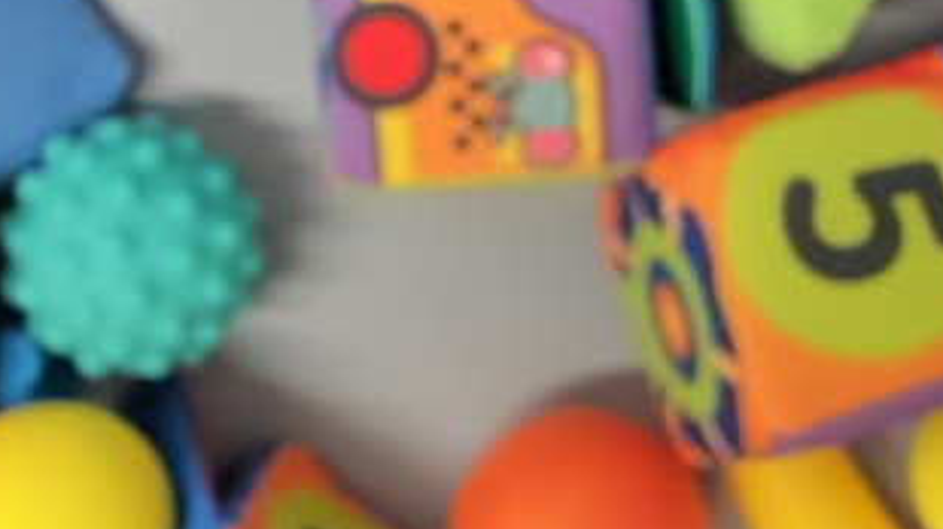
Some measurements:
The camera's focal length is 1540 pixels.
> If a person described the teal spiky ball as being to the left of the purple cube at x=479, y=7 here, did they get it right?
yes
> From the camera's view, to catch the purple cube at x=479, y=7 before it topples sideways into the teal spiky ball, put the support on its right or left side?
left
> After rotating the image 180 degrees, would the teal spiky ball be shown lower than the purple cube at x=479, y=7?
no
